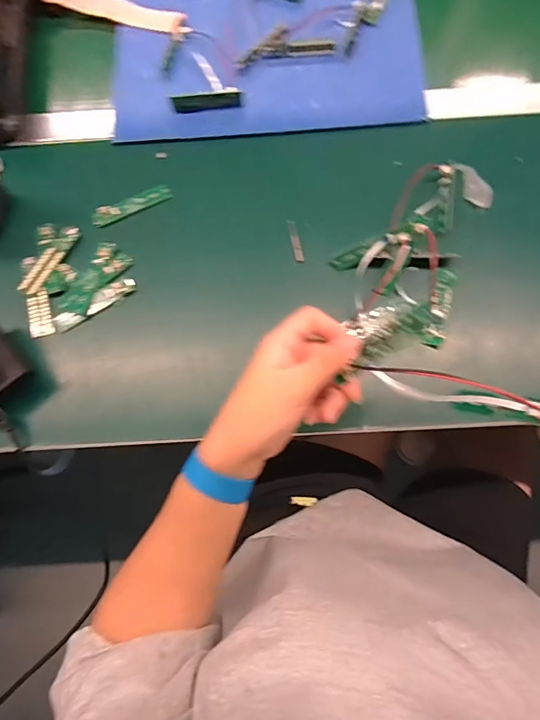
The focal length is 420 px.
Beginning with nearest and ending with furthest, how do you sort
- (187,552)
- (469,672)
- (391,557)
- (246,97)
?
(469,672)
(187,552)
(391,557)
(246,97)

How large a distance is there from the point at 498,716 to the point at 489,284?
35.6 centimetres

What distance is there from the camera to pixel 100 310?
17.19 inches

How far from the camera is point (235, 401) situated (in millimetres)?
280

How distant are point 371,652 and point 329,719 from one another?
0.044 metres

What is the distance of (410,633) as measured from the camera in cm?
26.1

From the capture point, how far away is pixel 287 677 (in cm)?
22.3

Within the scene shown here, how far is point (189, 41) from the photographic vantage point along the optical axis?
0.504 metres

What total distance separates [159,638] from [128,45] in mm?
618

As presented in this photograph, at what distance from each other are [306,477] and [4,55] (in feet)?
2.041

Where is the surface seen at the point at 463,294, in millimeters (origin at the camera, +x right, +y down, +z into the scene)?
(199, -67, 435)

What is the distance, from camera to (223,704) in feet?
0.688

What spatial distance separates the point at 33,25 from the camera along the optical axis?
0.529 meters

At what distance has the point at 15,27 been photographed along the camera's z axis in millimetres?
494

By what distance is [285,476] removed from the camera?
58.5cm

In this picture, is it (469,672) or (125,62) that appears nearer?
(469,672)

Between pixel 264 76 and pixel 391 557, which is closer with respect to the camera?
pixel 391 557

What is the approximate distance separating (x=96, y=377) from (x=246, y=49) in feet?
1.361

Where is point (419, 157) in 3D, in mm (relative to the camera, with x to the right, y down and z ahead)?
(166, -225, 469)

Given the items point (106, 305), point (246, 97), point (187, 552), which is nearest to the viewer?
point (187, 552)

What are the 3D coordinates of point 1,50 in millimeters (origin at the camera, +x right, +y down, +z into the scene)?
(-298, -343, 470)

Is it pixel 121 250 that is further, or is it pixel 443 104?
pixel 443 104

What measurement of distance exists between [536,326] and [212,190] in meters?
0.369
